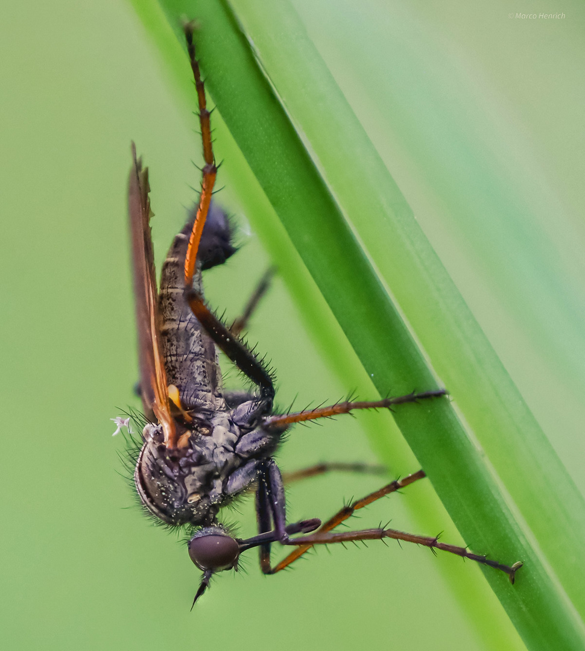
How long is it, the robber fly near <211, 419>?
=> I'd guess 1.8 centimeters.
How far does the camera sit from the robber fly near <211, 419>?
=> 2.7 centimeters.
